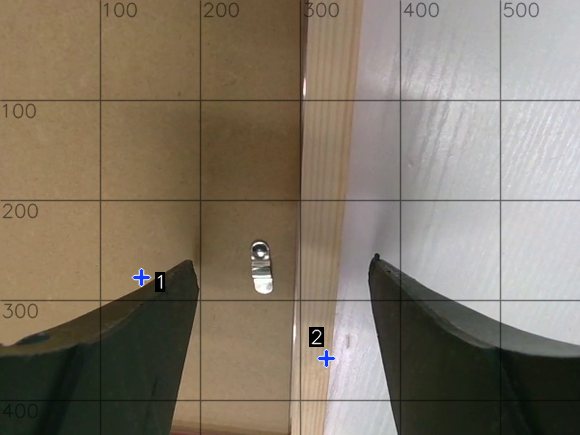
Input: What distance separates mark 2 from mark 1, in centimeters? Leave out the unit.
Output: 9.1
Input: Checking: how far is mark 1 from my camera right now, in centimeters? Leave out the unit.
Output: 16.6
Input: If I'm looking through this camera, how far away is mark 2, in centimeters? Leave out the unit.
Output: 16.8
